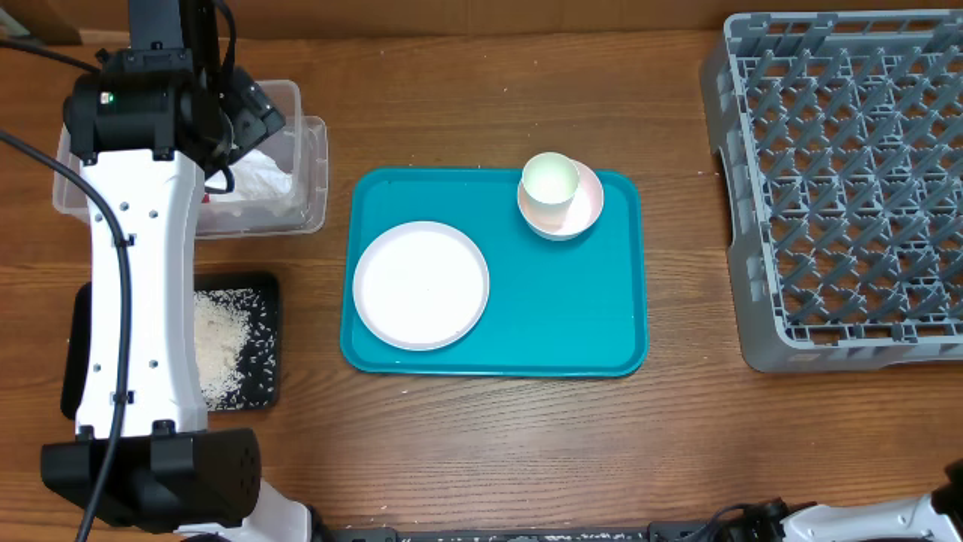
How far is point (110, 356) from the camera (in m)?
0.411
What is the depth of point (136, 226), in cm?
42.5
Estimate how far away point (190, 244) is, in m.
0.463
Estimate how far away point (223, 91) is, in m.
0.620
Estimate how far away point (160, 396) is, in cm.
40.7
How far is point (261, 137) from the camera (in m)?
0.634
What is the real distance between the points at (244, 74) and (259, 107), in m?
0.034
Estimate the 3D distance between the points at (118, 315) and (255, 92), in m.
0.302
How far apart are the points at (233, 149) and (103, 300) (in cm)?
24.4
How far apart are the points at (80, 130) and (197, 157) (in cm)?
7.0
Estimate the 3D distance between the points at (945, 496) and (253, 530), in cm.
52.2
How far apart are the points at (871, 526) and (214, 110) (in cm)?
61.4
